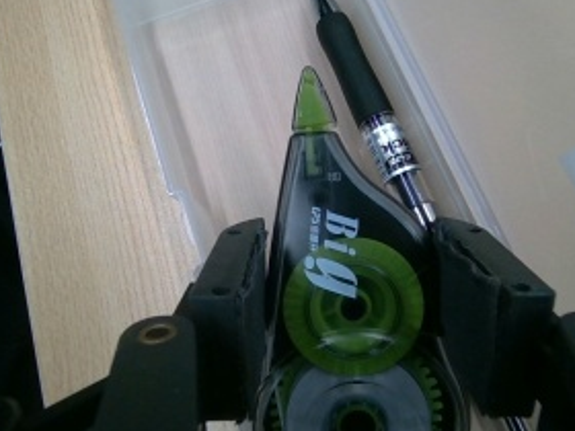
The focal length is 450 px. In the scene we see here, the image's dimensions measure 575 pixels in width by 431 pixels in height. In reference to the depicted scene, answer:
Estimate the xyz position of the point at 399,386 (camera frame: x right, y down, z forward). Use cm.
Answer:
(2.2, 3.3, 8.5)

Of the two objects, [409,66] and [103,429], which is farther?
[409,66]

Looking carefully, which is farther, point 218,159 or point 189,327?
point 218,159

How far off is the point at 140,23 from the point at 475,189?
4.96 inches

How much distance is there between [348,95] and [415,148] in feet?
0.087

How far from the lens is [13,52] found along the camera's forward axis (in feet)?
0.529

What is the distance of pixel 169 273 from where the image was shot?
13.4 cm

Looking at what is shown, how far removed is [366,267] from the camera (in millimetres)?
89

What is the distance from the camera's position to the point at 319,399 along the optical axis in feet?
0.282

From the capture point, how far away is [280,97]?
0.146 meters

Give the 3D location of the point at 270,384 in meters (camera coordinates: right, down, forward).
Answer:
(-0.003, 0.034, 0.088)

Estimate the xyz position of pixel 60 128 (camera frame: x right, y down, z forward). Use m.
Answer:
(-0.075, -0.029, 0.151)

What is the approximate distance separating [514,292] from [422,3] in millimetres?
120

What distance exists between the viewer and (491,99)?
0.139 meters

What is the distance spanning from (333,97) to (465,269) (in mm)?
81

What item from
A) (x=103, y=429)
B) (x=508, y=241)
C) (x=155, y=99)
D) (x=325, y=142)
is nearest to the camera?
(x=103, y=429)

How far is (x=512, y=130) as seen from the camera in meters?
0.135

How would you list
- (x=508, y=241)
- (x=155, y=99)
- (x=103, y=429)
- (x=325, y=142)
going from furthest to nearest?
1. (x=155, y=99)
2. (x=508, y=241)
3. (x=325, y=142)
4. (x=103, y=429)

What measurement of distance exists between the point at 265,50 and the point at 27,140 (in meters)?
0.084

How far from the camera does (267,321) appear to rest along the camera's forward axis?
91mm

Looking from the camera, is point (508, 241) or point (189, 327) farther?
point (508, 241)

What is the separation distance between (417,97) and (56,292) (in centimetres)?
12.7

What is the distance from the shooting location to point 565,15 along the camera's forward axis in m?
0.144
